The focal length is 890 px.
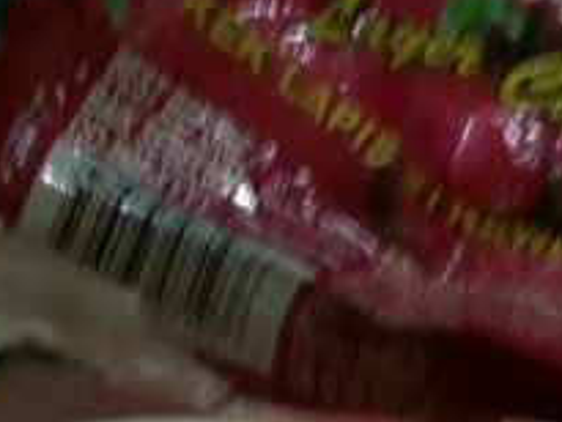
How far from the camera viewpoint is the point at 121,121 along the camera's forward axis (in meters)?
0.093

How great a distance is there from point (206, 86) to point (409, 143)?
0.85 inches

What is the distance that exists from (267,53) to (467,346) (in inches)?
1.74

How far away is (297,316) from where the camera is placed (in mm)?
105

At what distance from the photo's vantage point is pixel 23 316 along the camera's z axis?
0.098 meters

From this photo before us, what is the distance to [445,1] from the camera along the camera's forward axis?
0.291 feet

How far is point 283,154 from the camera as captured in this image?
93 millimetres

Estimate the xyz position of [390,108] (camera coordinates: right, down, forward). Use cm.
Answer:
(1.1, -1.1, 9.1)

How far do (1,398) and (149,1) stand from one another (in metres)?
0.054

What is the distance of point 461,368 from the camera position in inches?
4.30

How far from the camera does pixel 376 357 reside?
10.7 cm

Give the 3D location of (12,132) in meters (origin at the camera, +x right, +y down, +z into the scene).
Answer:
(-0.027, -0.008, 0.094)

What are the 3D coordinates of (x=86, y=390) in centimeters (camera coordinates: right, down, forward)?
(-2.2, 2.0, 10.4)

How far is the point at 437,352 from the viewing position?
10.8cm

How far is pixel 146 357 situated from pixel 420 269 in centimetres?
3.2

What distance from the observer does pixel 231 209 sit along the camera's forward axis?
0.319 ft

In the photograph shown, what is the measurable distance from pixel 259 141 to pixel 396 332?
0.031 m

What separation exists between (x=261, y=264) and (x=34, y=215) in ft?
0.082
